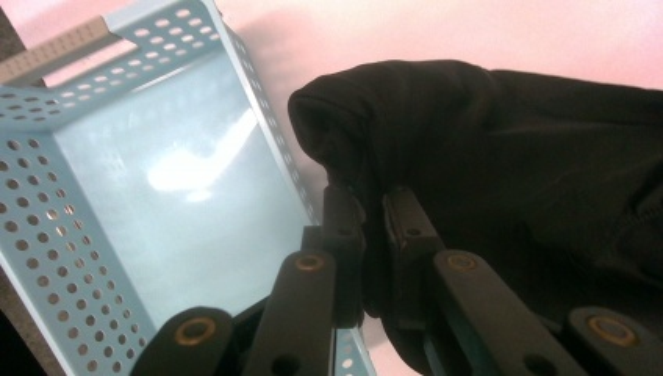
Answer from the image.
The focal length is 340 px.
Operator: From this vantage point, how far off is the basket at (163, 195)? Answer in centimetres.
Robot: I'd say 30.0 cm.
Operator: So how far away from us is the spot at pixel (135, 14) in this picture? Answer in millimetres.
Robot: Around 198 mm.
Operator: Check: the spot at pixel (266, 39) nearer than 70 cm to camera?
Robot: yes
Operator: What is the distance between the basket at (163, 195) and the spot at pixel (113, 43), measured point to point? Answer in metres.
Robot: Close to 0.133 m.
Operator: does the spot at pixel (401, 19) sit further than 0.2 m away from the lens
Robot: yes
